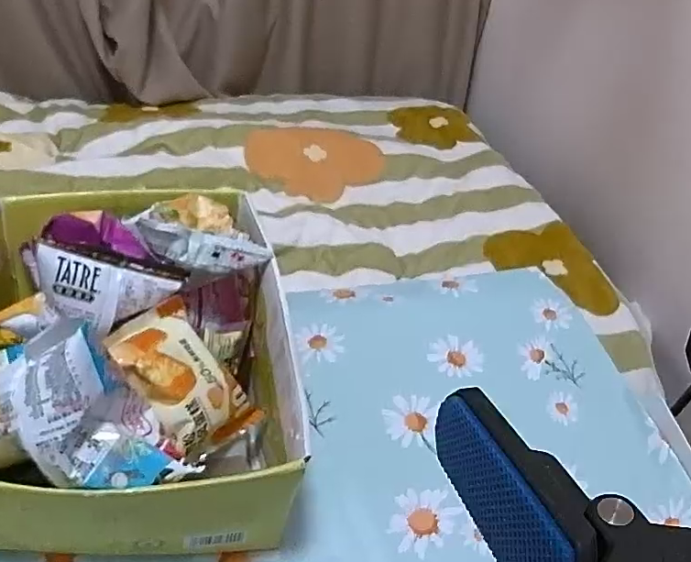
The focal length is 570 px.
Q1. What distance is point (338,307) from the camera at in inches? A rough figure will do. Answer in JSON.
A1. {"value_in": 26}

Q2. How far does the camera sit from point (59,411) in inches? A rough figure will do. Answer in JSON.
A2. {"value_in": 11}

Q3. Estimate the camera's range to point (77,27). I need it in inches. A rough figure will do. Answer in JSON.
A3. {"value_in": 49}

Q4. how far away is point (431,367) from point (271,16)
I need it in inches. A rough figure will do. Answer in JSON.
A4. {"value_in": 47}

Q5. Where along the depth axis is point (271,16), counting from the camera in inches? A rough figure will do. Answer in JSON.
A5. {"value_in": 57}

